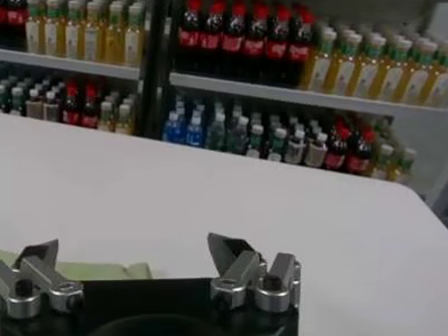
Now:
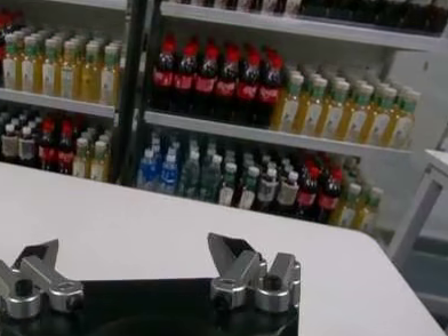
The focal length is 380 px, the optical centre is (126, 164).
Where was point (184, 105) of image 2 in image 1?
[210, 66]
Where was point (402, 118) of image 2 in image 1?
[442, 74]
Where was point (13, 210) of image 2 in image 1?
[49, 163]
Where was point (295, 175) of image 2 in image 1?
[324, 136]
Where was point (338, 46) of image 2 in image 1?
[374, 0]
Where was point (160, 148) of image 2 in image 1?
[185, 110]
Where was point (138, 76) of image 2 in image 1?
[163, 38]
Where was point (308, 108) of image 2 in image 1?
[339, 65]
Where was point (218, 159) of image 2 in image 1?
[245, 121]
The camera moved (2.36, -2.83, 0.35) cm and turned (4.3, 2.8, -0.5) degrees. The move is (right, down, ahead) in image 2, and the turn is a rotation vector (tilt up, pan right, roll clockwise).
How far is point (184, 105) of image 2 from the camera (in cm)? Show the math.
Match in image 1: (210, 66)
Lens distortion: small
With the camera's turn undone = (210, 66) rotated by (-4.3, -2.8, 0.5) degrees = (190, 97)
Disparity in y = 97 - 105 = -8 px, too small to triangulate
Estimated depth ~ 133.2 cm
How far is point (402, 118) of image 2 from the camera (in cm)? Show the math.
Match in image 1: (442, 74)
Lens distortion: small
With the camera's turn undone = (442, 74) rotated by (-4.3, -2.8, 0.5) degrees = (408, 109)
Disparity in y = 109 - 118 = -9 px, too small to triangulate
Estimated depth ~ 121.5 cm
